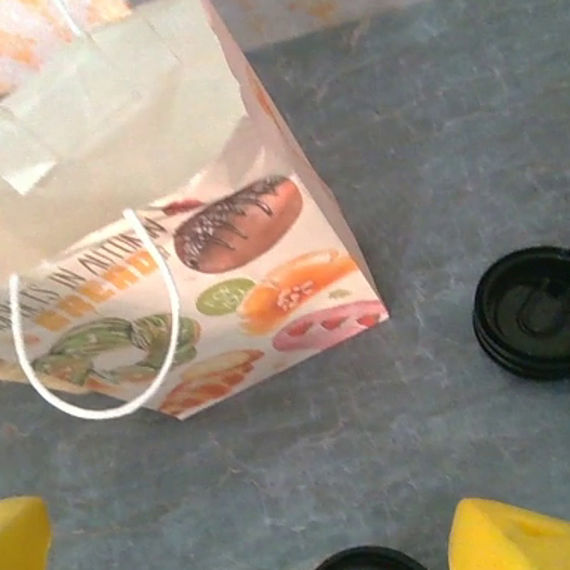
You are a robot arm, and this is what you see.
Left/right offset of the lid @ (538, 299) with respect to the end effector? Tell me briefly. Approximately 201 millimetres right.
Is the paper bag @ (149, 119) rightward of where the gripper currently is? no
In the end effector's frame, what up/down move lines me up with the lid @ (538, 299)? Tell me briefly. You'd move 98 millimetres down.
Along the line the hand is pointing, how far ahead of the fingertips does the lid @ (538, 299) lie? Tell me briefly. Something like 298 millimetres.
